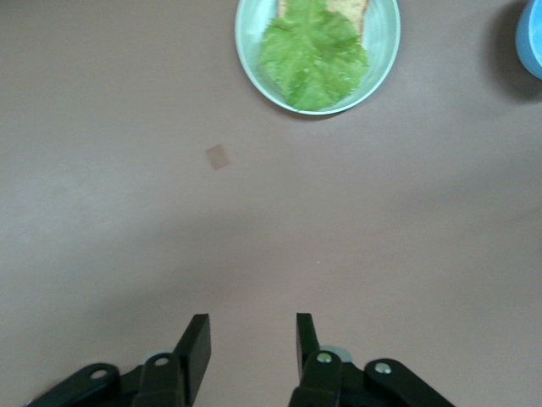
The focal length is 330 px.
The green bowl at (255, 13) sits fifteen inches from the gripper's fingertips.
